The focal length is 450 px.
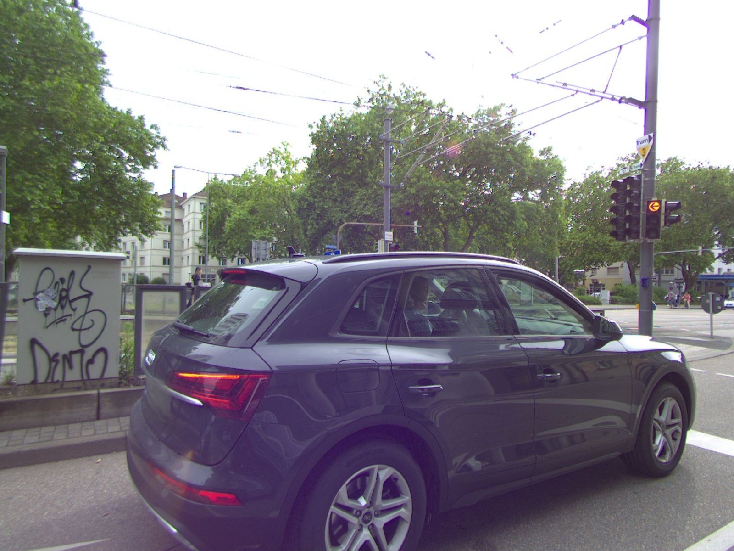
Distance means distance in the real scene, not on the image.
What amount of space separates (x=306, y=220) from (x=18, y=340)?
44.5 meters

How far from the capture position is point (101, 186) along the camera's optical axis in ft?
95.5

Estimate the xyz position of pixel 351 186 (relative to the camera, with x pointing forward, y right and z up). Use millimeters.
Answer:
(45607, -1608, 8591)

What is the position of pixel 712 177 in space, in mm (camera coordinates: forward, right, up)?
(63460, 46541, 12742)

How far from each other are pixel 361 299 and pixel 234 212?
175 feet

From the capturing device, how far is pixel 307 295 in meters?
2.21

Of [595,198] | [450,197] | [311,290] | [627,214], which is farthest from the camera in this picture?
[595,198]

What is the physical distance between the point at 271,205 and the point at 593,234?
51.0 meters

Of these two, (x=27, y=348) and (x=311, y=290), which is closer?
(x=311, y=290)

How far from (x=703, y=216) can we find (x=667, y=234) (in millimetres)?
4326

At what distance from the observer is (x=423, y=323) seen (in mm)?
3709

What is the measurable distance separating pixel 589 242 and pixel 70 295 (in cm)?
7974

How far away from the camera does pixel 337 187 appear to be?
4643 cm

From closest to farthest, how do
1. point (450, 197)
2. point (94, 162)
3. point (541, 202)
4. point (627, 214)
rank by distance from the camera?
1. point (627, 214)
2. point (94, 162)
3. point (450, 197)
4. point (541, 202)

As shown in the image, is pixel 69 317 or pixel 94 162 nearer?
pixel 69 317

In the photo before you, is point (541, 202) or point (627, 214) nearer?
point (627, 214)

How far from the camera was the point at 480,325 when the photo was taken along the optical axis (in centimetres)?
284

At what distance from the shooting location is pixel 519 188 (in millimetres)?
48954

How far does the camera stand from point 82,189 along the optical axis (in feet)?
94.4

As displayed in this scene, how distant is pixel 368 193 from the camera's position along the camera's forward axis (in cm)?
4498

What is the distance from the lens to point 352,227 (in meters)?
51.3

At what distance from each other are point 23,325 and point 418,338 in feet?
11.2

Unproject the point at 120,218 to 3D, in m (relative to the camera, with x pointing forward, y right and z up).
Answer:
(34.74, -19.44, 4.33)
